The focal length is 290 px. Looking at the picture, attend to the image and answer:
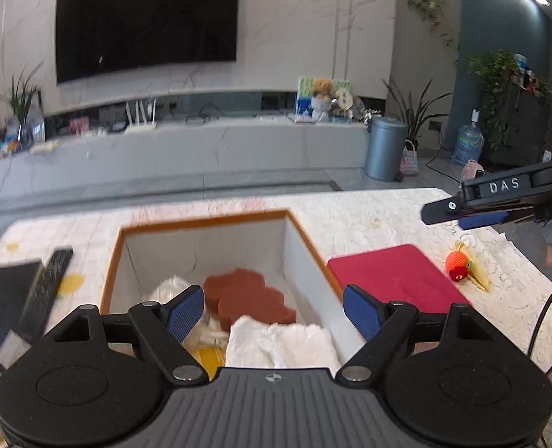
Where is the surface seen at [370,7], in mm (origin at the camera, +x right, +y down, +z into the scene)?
(649, -1472, 1472)

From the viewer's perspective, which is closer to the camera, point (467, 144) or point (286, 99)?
point (286, 99)

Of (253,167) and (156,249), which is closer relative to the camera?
(156,249)

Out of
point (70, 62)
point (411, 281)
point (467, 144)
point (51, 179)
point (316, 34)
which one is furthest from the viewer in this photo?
point (467, 144)

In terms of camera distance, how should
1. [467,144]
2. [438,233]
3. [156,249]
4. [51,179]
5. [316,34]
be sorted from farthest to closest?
[467,144] > [316,34] > [51,179] > [438,233] > [156,249]

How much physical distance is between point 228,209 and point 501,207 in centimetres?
46.6

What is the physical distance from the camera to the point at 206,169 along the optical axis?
5.317ft

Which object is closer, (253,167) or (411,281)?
(411,281)

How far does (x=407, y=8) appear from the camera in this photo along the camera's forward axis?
149.6 centimetres

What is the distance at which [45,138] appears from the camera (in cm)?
139.1

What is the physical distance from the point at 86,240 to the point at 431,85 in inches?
95.40

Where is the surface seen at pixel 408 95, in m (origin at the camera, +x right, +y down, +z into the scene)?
(1.021, -0.985, 1.885)

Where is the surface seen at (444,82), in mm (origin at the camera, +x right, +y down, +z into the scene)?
(1401, -1168, 1869)

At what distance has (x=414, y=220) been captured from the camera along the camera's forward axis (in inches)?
21.77

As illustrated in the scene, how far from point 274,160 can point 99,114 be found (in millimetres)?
1168

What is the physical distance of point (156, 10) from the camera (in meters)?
1.162

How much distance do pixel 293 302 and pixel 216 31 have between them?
156.5 centimetres

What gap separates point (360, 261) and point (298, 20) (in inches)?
69.56

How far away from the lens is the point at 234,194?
4.729 ft

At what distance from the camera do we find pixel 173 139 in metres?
1.484

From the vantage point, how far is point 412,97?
1898 millimetres

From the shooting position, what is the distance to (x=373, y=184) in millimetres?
1663

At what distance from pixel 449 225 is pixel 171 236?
551 millimetres
